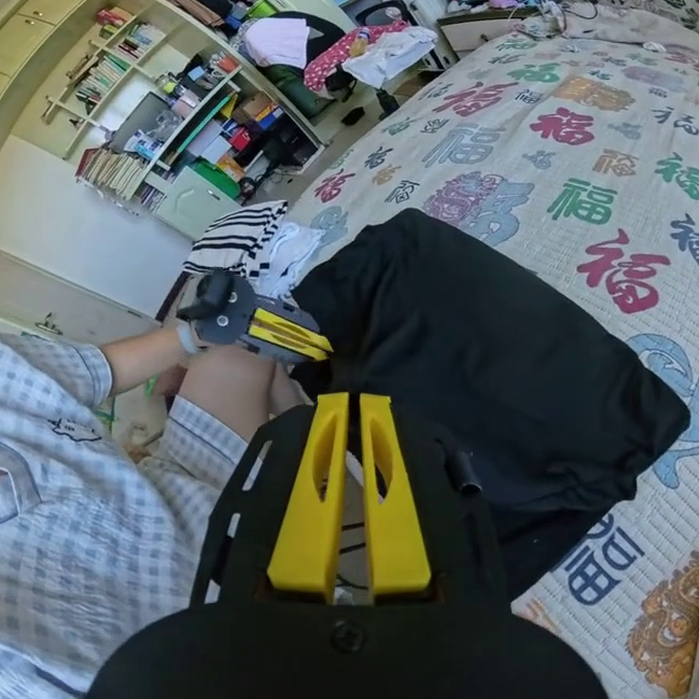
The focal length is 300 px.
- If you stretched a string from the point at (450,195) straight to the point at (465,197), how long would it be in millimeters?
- approximately 37 mm
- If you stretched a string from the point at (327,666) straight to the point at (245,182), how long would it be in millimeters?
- approximately 3364 mm
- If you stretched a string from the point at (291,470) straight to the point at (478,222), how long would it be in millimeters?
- approximately 536 mm
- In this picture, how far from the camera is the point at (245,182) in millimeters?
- approximately 2724 mm
